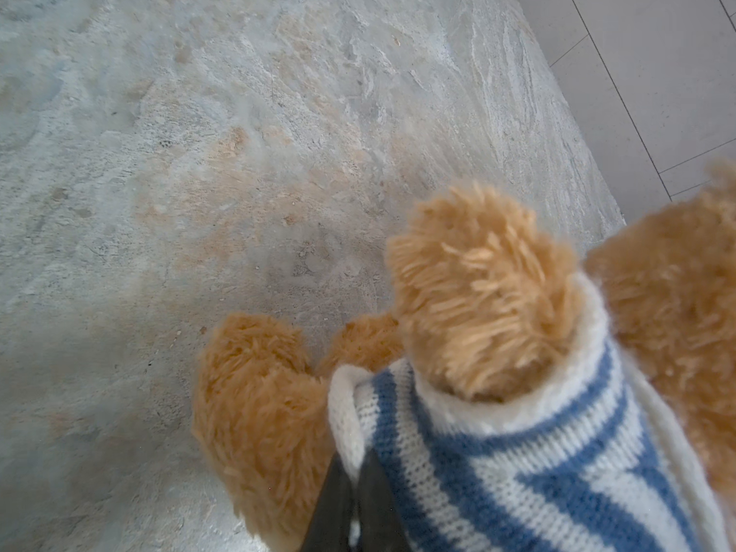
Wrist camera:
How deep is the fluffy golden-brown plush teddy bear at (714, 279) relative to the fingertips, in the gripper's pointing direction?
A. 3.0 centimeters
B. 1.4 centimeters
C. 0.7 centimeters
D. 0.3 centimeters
A
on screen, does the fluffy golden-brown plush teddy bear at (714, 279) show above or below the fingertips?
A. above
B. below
A
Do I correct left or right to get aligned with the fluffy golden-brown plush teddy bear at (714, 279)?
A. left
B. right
B
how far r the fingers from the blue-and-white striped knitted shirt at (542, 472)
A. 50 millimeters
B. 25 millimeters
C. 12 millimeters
A
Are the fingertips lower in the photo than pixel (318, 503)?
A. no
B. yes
A
